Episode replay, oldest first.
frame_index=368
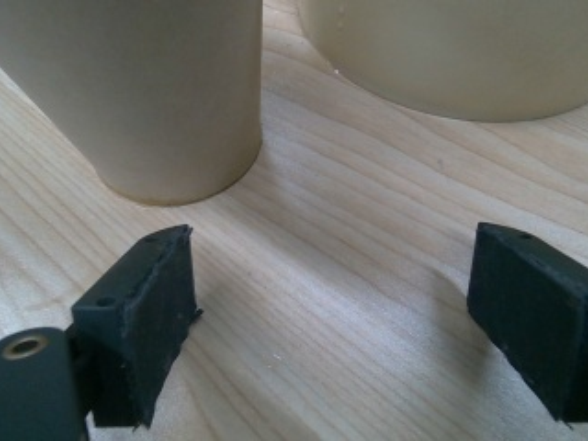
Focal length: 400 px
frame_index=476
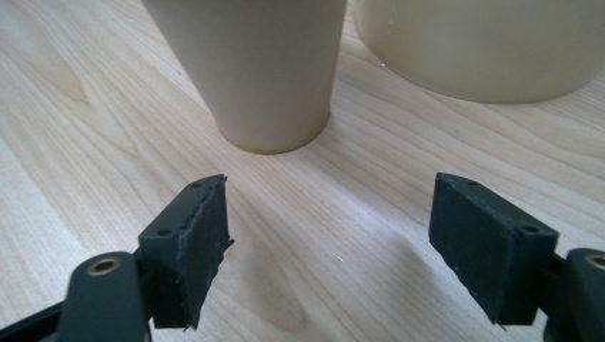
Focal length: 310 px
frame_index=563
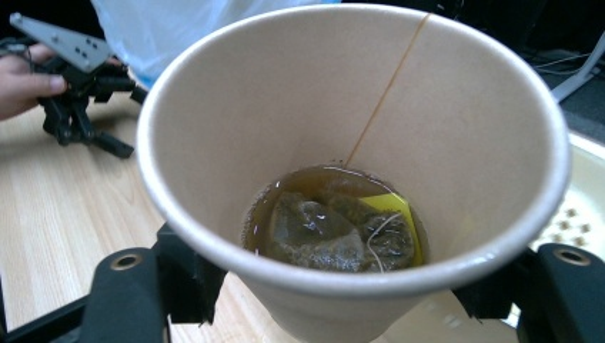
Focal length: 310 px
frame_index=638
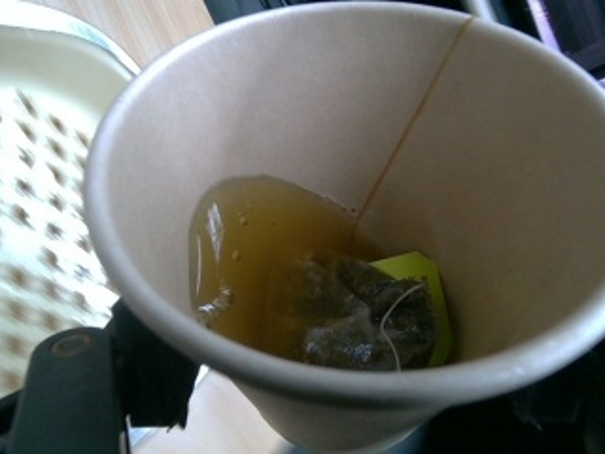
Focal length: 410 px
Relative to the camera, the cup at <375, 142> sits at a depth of 11.8 cm.
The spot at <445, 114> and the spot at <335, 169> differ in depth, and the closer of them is the spot at <445, 114>.
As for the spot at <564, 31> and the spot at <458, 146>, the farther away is the spot at <564, 31>.
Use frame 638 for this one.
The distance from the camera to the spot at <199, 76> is 8.4 cm.
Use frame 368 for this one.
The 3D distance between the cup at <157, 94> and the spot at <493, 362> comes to 9.9 cm.
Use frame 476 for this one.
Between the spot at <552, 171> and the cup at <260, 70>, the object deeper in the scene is the spot at <552, 171>.
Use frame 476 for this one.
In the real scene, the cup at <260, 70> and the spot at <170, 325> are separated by 7.1 cm, point to point.
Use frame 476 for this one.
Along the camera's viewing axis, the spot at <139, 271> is 6.1 cm out.
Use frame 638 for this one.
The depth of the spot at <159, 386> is 7.3 cm.
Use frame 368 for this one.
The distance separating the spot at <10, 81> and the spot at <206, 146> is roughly 9.8 cm.
